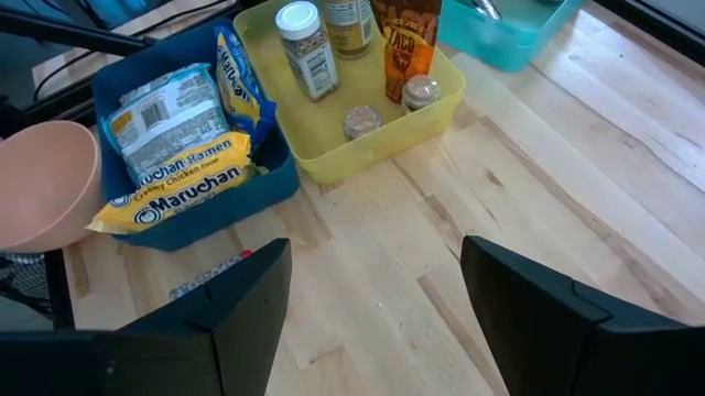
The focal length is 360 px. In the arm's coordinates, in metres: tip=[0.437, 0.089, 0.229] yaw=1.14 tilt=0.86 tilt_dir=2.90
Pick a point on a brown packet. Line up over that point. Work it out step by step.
Brown packet: at (408, 17)
Where the gripper would land: (419, 338)
Error right in the picture ≈ 0.017 m (as if seen from straight overhead; perspective puts the point's pixel left of the landing spot)
Error up in the picture ≈ 0.281 m
Picture right, in the arm's axes = (cos(yaw), sin(yaw)) = (cos(1.14), sin(1.14)) = (0.418, 0.909)
Picture up, in the arm's axes = (-sin(yaw), cos(yaw)) = (-0.909, 0.418)
Move = error right × picture right + error up × picture up = 0.017 × (0.418, 0.909) + 0.281 × (-0.909, 0.418) = (-0.248, 0.133) m
Target = tip + move = (0.437, 0.089) + (-0.248, 0.133) = (0.189, 0.222) m
Length of the move = √((-0.248)² + 0.133²) = 0.281 m
Lined up before the move (within 0.02 m)? 0.281 ≥ 0.02, so no
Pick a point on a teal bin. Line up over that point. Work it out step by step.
Teal bin: at (505, 42)
Where the gripper would land: (419, 338)
Error right in the picture ≈ 0.122 m
Error up in the picture ≈ 0.303 m
Picture right, in the arm's axes = (cos(yaw), sin(yaw)) = (cos(1.14), sin(1.14)) = (0.418, 0.909)
Picture up, in the arm's axes = (-sin(yaw), cos(yaw)) = (-0.909, 0.418)
Move = error right × picture right + error up × picture up = 0.122 × (0.418, 0.909) + 0.303 × (-0.909, 0.418) = (-0.224, 0.238) m
Target = tip + move = (0.437, 0.089) + (-0.224, 0.238) = (0.213, 0.327) m
Length of the move = √((-0.224)² + 0.238²) = 0.327 m
Lined up before the move (within 0.02 m)? 0.327 ≥ 0.02, so no
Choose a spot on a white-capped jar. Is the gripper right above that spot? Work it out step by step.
White-capped jar: at (304, 39)
Where the gripper would land: (419, 338)
Error right in the picture ≈ -0.088 m
Error up in the picture ≈ 0.279 m
Picture right, in the arm's axes = (cos(yaw), sin(yaw)) = (cos(1.14), sin(1.14)) = (0.418, 0.909)
Picture up, in the arm's axes = (-sin(yaw), cos(yaw)) = (-0.909, 0.418)
Move = error right × picture right + error up × picture up = -0.088 × (0.418, 0.909) + 0.279 × (-0.909, 0.418) = (-0.290, 0.037) m
Target = tip + move = (0.437, 0.089) + (-0.290, 0.037) = (0.147, 0.126) m
Length of the move = √((-0.290)² + 0.037²) = 0.292 m
Lined up (within 0.02 m)? 0.292 ≥ 0.02, so no
